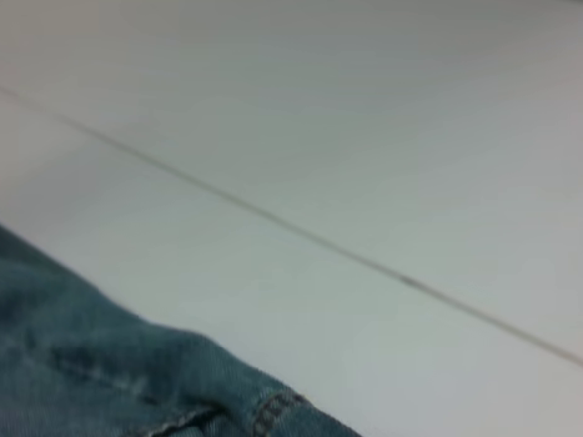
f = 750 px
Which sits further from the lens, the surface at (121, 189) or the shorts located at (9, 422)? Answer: the surface at (121, 189)
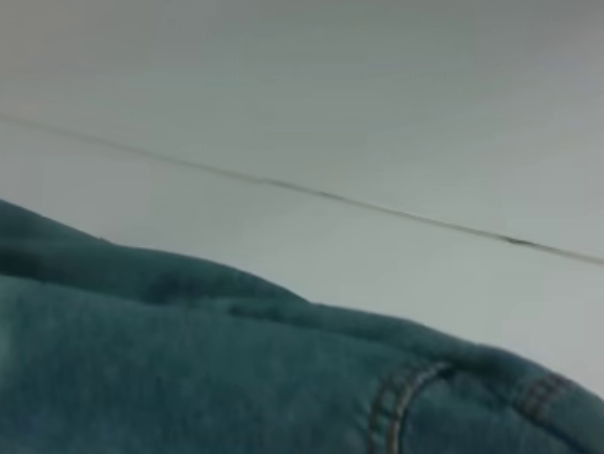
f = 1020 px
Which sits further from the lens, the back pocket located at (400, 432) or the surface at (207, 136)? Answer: the surface at (207, 136)
